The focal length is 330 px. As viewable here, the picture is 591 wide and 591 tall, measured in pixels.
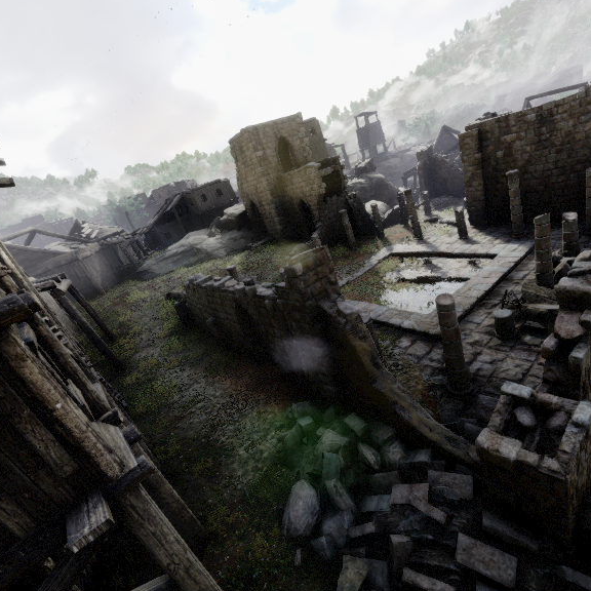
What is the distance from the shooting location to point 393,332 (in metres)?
14.6

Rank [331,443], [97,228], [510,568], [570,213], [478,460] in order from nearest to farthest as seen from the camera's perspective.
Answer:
[510,568] → [478,460] → [331,443] → [570,213] → [97,228]

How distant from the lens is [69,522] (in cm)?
421

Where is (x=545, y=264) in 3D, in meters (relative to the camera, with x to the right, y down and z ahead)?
(9.99, -1.25, 13.07)

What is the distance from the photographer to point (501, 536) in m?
5.86

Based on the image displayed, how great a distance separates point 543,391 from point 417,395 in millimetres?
4633

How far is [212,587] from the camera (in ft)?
18.5

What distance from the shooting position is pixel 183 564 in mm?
5249

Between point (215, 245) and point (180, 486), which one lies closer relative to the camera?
point (180, 486)

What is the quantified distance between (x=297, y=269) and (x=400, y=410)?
14.7 ft

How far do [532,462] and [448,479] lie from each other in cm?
206

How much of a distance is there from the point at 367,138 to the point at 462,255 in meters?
51.1

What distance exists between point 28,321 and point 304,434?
24.7ft

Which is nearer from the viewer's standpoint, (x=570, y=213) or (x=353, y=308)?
(x=353, y=308)

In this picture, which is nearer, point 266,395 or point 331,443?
point 331,443

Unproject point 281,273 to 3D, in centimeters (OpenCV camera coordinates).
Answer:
(-95, -151, 2258)

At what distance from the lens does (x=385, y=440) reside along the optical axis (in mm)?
8493

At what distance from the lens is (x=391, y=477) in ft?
24.7

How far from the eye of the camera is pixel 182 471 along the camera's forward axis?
10.4m

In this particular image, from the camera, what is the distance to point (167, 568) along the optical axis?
17.0 ft

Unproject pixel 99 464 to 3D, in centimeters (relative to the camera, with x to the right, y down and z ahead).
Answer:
(-273, 235, 457)

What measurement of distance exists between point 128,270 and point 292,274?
102ft

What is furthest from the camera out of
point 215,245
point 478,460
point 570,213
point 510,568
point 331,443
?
point 215,245
